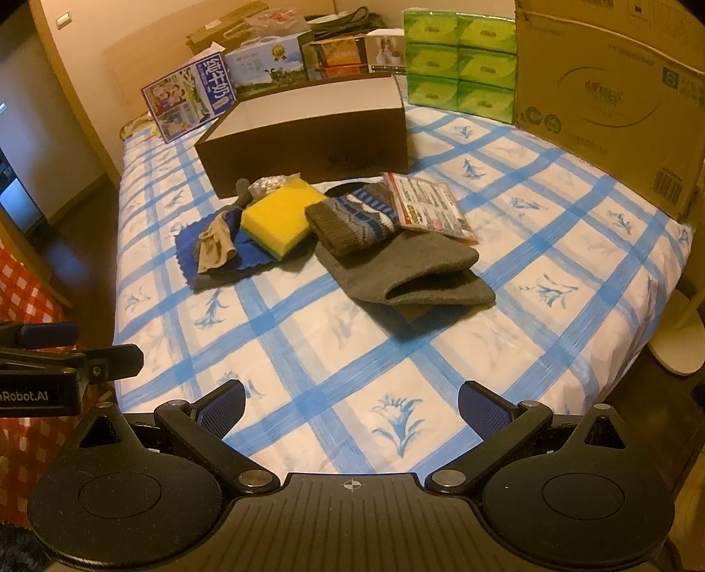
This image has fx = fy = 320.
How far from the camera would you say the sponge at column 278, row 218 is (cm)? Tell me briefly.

From the viewpoint of this photo, the sponge at column 278, row 218 is 38.2 centimetres away.

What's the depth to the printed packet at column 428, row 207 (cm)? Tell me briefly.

Measured from the camera, the printed packet at column 428, row 207 is 40.4 centimetres away.

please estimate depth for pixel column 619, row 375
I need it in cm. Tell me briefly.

Relative to the camera, pixel column 619, row 375 sits at a depth of 29.2 centimetres.

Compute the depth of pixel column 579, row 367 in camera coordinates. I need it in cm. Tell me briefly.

Measured from the camera, pixel column 579, row 367 is 26.4 centimetres away.

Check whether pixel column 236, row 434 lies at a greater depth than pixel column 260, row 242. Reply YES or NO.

NO.

